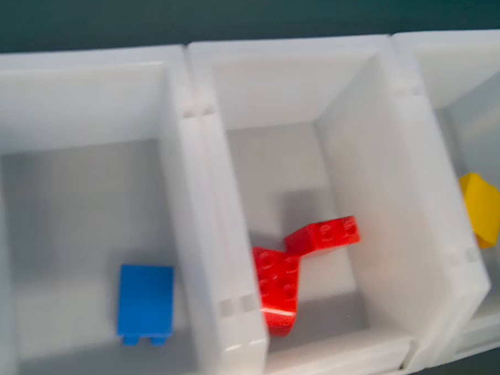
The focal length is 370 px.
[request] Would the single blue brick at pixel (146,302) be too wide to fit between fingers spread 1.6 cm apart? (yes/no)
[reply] yes
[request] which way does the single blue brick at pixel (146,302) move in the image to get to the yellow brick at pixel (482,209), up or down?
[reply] up
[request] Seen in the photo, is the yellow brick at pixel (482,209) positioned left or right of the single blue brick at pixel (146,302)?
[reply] right
